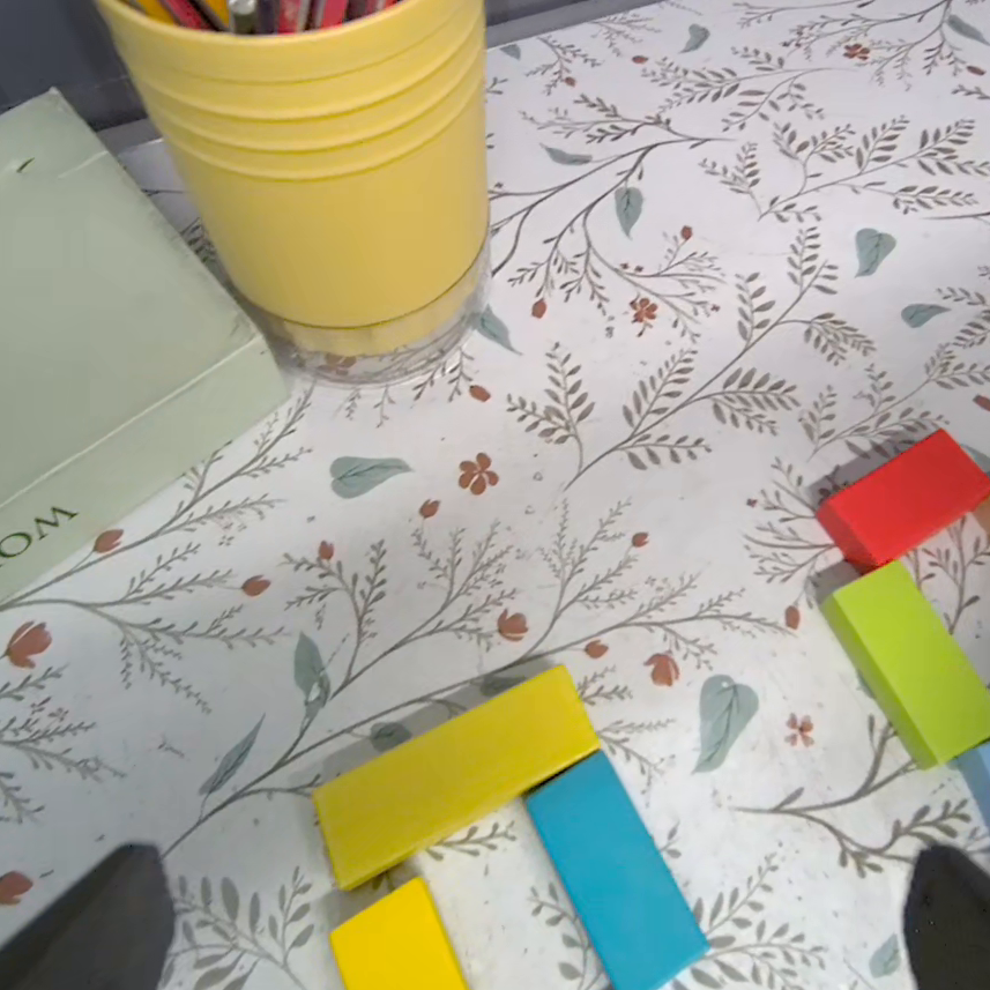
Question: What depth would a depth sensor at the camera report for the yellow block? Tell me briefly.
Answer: Roughly 24.8 centimetres from the viewpoint.

